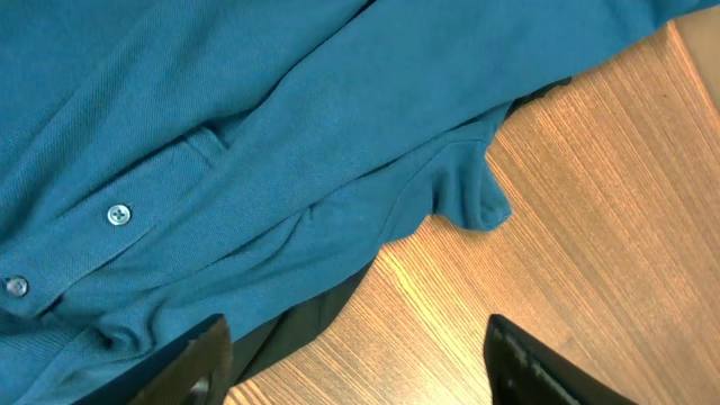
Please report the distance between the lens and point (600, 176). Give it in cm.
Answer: approximately 33.8 centimeters
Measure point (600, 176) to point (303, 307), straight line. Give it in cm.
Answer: approximately 29.4 centimeters
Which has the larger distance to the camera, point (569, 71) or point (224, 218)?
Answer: point (569, 71)
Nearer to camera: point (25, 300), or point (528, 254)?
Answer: point (25, 300)
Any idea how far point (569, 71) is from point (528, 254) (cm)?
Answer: approximately 15.2 centimeters
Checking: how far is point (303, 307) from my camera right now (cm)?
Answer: approximately 24.4 centimeters
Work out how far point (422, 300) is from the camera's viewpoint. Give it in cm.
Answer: approximately 28.9 centimeters
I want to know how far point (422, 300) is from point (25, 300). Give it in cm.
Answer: approximately 24.7 centimeters
